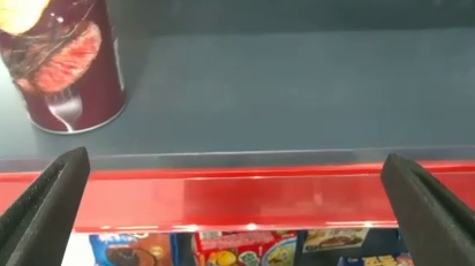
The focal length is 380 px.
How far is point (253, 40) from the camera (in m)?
0.30
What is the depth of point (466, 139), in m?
0.22
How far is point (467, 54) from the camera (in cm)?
27.8
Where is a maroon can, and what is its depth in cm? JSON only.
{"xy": [42, 8], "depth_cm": 18.2}
